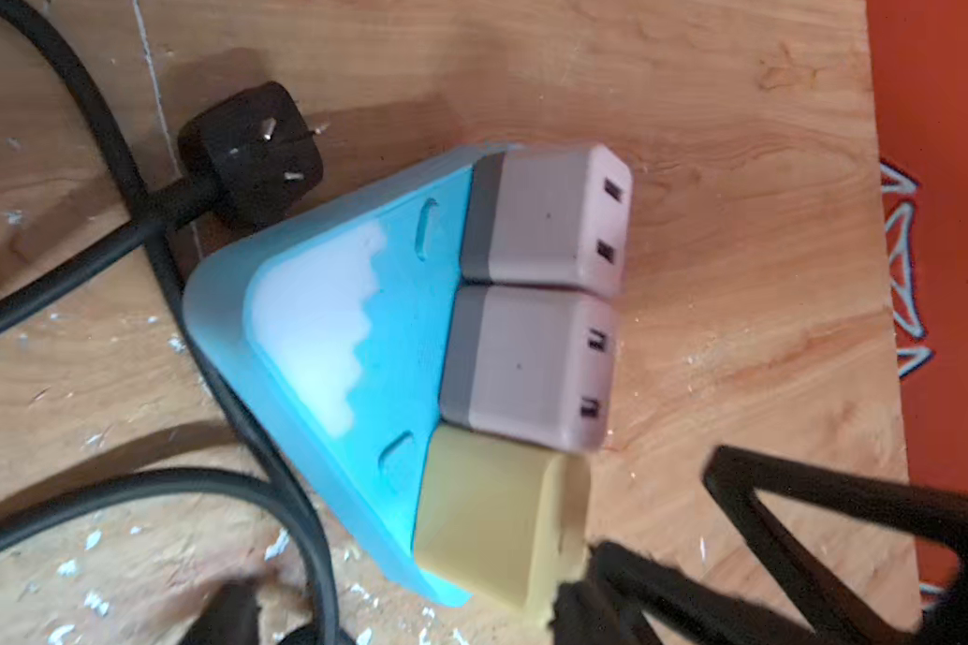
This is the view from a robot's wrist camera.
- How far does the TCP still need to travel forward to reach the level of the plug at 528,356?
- ~88 millimetres
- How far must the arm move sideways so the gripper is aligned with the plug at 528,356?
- 38 millimetres to the right
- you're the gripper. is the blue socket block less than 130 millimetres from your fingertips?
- yes
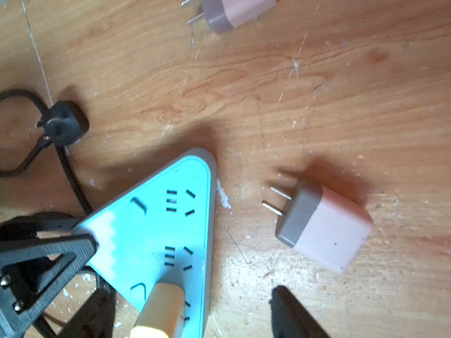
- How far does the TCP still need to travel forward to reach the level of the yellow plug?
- ~34 millimetres
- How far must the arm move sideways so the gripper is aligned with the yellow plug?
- 22 millimetres to the left
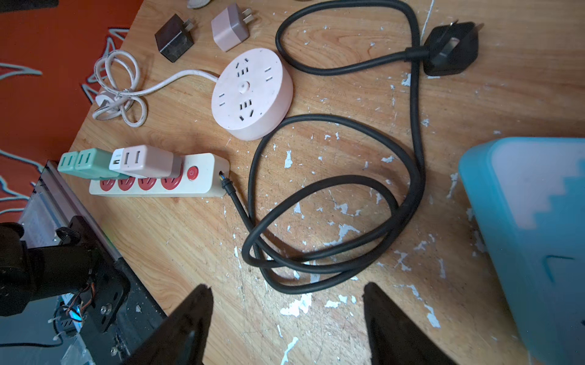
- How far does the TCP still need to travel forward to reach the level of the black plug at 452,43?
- ~130 millimetres
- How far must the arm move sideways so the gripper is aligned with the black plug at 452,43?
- 132 millimetres to the right
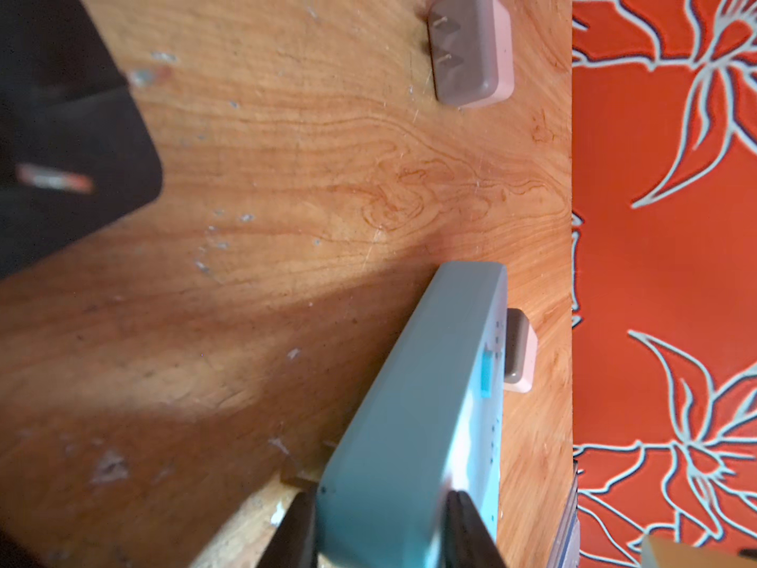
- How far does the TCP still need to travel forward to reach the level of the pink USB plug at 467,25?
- ~117 millimetres
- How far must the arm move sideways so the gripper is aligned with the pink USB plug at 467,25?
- 38 millimetres to the right
